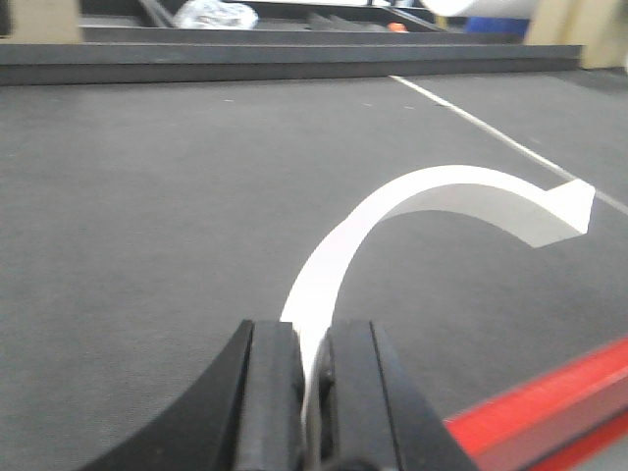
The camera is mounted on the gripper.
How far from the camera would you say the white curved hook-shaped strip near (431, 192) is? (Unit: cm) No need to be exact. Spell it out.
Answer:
twenty centimetres
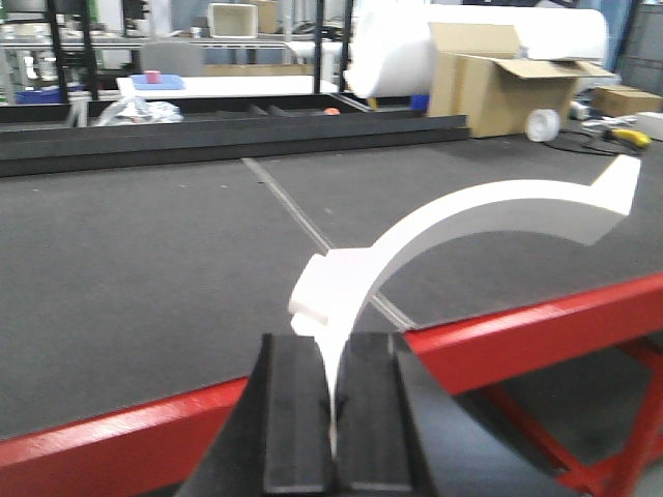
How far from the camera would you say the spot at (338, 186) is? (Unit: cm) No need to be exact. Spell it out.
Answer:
one hundred eighteen centimetres
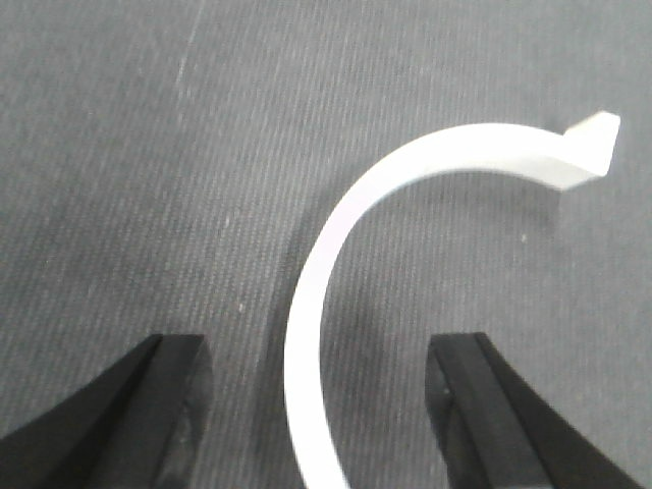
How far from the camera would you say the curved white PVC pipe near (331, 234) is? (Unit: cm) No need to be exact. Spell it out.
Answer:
sixteen centimetres
